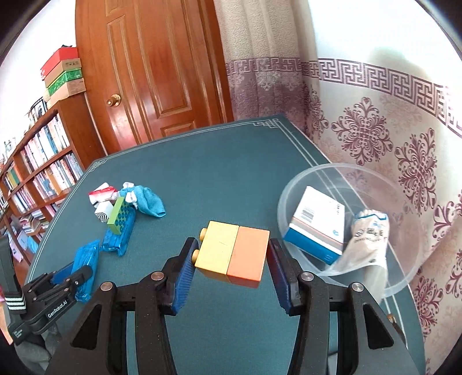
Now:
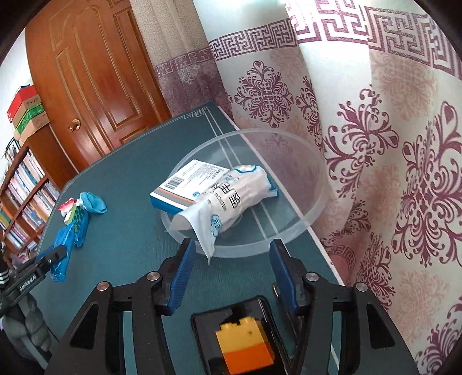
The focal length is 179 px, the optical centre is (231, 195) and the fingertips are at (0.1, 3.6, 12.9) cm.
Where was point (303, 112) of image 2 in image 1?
[399, 163]
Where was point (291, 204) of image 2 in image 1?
[391, 250]
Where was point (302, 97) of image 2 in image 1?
[403, 150]
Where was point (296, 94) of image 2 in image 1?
[397, 145]
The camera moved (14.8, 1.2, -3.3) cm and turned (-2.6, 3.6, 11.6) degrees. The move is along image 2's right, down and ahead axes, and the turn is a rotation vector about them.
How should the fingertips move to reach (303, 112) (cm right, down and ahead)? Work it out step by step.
Same point in image 1: (399, 163)
Lens distortion: too large to triangulate
Estimated depth: about 25.0 cm
Right of the camera: about 11.7 cm
Down from the camera: about -13.5 cm
From the fingertips = (right, down, depth) - fingertips = (11.7, -13.5, 25.0) - (0.1, 3.6, 12.9) = (11.6, -17.1, 12.1) cm
Between the fingers? no
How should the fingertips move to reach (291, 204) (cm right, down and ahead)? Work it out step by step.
Same point in image 1: (391, 250)
Lens distortion: too large to triangulate
Estimated depth: about 21.5 cm
Right of the camera: about 7.5 cm
Down from the camera: about 1.1 cm
From the fingertips = (right, down, depth) - fingertips = (7.5, 1.1, 21.5) - (0.1, 3.6, 12.9) = (7.4, -2.5, 8.6) cm
Between the fingers? no
